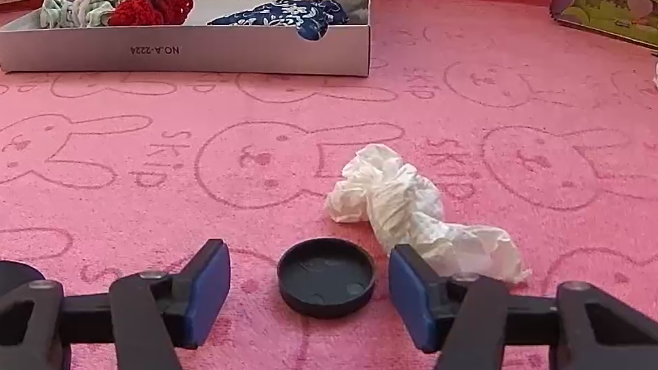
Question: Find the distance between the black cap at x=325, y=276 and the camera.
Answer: around 16.9 cm

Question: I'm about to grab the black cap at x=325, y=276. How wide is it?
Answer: around 3.3 cm

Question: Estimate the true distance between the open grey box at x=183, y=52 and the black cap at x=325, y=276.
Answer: around 21.8 cm

